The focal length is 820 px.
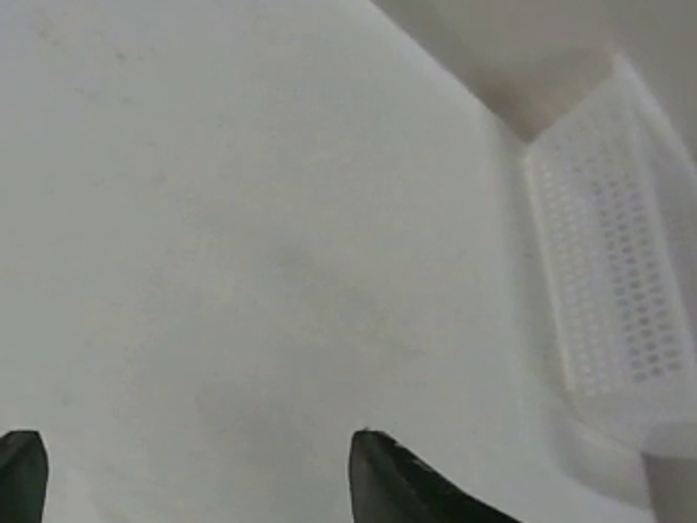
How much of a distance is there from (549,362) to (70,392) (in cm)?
48.3

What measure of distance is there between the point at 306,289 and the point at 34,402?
0.19m

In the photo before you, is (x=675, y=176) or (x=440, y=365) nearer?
(x=440, y=365)

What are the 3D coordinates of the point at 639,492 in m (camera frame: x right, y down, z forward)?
(0.261, 0.211, 0.765)

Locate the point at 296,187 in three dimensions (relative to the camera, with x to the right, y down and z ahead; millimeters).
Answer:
(-31, -41, 473)

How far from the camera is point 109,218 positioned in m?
0.34

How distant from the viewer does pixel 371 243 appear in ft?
1.71

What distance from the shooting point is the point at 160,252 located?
0.36 meters

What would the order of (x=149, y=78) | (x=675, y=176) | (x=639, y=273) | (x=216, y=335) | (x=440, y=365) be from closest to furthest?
(x=216, y=335) → (x=149, y=78) → (x=440, y=365) → (x=639, y=273) → (x=675, y=176)

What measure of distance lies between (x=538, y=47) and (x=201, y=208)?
45.8 centimetres

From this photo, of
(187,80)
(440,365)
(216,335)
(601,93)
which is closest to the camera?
(216,335)

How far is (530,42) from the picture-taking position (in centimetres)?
75.6

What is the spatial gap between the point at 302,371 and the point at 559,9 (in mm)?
446

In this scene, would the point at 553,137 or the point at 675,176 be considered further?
the point at 675,176

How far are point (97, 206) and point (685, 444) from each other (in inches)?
22.26

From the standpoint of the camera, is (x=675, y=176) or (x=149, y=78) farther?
(x=675, y=176)

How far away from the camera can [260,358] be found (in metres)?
0.39

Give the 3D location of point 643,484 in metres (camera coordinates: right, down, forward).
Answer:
(0.270, 0.207, 0.782)

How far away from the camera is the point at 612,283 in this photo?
0.70 meters

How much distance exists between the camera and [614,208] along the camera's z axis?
0.72 m

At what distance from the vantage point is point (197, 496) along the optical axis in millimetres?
326

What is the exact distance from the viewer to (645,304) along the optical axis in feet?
2.20

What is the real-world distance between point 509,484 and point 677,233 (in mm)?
455
